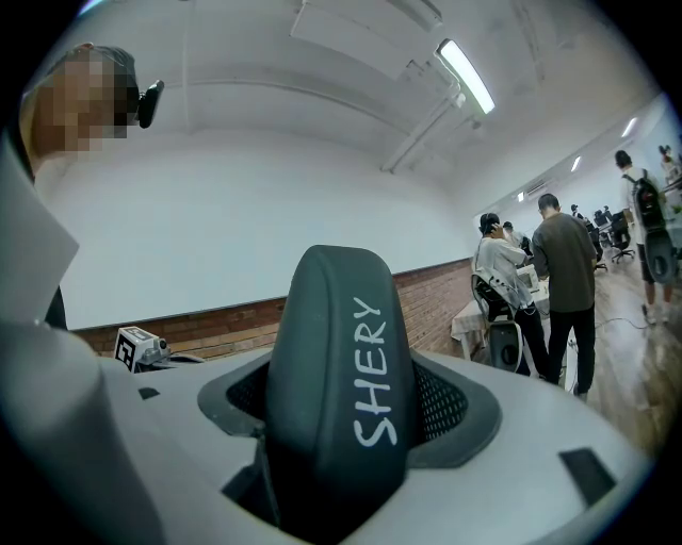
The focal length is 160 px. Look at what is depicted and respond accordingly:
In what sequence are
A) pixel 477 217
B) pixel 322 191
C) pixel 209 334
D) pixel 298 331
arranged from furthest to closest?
pixel 477 217 → pixel 322 191 → pixel 209 334 → pixel 298 331

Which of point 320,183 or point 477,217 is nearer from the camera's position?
point 320,183

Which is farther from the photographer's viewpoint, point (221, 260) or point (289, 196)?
point (289, 196)

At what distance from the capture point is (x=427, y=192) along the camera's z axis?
232.3cm

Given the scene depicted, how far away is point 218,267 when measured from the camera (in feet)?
2.559

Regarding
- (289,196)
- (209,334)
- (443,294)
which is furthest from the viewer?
(443,294)

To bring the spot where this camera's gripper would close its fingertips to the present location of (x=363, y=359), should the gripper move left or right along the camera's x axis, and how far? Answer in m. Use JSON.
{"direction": "right", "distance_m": 0.018}

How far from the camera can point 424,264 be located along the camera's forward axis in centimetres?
160.8

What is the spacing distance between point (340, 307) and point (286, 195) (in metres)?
1.276

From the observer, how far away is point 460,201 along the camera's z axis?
8.354ft

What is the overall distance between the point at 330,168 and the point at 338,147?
1.631 ft

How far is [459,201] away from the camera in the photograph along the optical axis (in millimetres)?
2560

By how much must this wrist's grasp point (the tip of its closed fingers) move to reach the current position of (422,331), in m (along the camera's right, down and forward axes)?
(0.819, 0.535, 1.363)

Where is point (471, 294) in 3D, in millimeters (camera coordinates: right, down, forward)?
(2129, 351, 2220)

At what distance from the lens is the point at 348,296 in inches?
3.60

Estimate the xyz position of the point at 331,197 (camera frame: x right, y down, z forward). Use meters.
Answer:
(-0.082, -0.656, 1.326)

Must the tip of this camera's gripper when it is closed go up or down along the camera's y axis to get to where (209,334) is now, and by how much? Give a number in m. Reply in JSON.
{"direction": "down", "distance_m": 0.308}

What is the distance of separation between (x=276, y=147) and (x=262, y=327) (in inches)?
61.02

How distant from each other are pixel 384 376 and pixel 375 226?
4.892 ft

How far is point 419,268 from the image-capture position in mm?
1546

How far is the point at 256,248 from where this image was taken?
912mm

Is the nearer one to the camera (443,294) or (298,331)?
(298,331)

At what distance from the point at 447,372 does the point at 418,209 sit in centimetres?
229.1

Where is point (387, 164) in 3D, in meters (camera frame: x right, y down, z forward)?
(0.596, -1.410, 1.828)

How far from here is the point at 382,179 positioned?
1.794 m

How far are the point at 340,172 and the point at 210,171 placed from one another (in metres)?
1.163

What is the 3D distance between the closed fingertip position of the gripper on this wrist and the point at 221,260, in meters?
0.976
